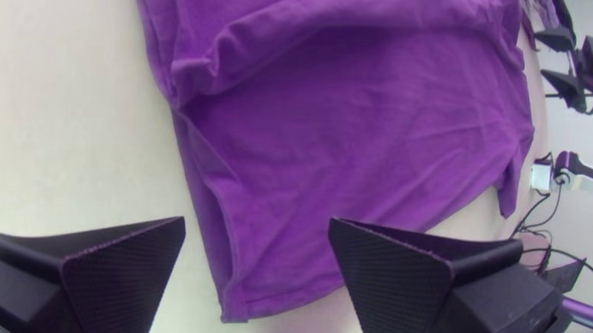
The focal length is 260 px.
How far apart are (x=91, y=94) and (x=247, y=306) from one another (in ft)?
0.581

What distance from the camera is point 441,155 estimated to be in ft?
0.733

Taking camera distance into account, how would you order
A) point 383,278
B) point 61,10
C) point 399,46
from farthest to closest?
point 399,46, point 61,10, point 383,278

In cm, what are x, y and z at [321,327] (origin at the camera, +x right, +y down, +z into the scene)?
(2.8, 14.3, 20.0)

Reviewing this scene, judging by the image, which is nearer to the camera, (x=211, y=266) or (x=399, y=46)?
(x=211, y=266)

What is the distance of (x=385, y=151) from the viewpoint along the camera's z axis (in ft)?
0.616

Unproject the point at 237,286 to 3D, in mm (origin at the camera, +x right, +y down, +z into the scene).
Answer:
(-37, 80, 156)

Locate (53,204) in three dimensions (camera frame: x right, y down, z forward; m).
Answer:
(-0.152, 0.026, 0.109)

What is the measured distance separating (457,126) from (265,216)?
0.715 feet

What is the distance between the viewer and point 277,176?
15.7 cm

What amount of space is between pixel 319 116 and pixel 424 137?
0.107 meters

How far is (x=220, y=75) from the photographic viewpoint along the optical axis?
12.9 cm

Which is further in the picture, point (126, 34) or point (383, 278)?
point (126, 34)

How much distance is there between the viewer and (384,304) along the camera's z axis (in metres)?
0.071

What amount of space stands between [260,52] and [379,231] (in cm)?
11.1

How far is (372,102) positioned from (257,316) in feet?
0.590

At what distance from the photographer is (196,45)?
0.133 m

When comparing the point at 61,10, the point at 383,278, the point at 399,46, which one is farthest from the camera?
the point at 399,46

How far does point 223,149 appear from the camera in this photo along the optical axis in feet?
0.480

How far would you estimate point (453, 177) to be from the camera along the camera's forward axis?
0.758 feet

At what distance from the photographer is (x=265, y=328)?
178 mm

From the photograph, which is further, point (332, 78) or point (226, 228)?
point (332, 78)
